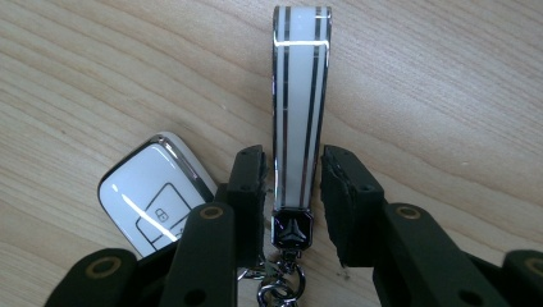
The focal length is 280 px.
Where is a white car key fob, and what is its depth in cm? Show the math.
Location: (156, 183)
Endpoints: (117, 225), (198, 161)
Span in the image = √((198 - 117)² + (225 - 161)²) = 103 px
Real span ≈ 4.1 cm
Depth = focal length · real span / span in the image = 280 · 4.1 / 103 = 11.1 cm
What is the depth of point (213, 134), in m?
0.113
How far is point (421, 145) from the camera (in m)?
0.107
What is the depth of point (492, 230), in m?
0.113
